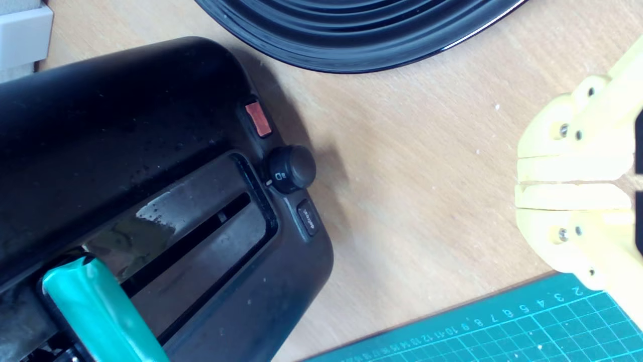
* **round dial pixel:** (291, 168)
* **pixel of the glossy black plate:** (351, 46)
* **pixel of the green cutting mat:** (502, 326)
